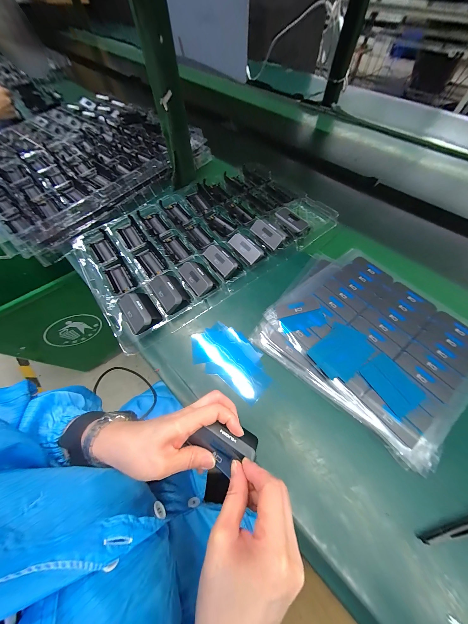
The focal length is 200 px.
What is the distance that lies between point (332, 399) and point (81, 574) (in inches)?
11.23

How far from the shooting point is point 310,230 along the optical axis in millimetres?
415

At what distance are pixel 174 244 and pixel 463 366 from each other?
0.522 m

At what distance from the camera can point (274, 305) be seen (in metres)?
0.339

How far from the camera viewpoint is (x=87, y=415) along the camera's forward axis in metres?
0.238

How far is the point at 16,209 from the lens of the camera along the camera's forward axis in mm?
414

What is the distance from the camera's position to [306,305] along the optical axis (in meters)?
0.333

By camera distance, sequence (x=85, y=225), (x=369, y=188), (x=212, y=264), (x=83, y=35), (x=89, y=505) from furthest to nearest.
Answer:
(x=83, y=35) → (x=369, y=188) → (x=85, y=225) → (x=212, y=264) → (x=89, y=505)

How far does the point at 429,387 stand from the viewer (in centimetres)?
27.3

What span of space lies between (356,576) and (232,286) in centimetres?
38.9

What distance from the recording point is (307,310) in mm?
329

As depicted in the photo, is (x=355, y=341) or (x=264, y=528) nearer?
(x=264, y=528)

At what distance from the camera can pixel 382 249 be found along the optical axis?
43.9 centimetres

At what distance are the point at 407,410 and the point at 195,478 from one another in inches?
13.92

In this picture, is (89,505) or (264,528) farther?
(89,505)

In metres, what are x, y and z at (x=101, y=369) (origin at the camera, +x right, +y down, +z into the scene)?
(-0.705, 0.307, 1.075)

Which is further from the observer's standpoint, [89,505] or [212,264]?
[212,264]

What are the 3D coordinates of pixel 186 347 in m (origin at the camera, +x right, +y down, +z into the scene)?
(-0.078, 0.058, 0.332)

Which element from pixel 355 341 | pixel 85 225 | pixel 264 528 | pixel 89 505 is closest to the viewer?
pixel 264 528

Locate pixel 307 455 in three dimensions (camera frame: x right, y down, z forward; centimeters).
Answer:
(9.7, 19.0, 26.6)

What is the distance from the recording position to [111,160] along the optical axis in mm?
509

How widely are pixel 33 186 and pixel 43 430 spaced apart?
533mm

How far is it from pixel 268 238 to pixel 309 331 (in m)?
0.204
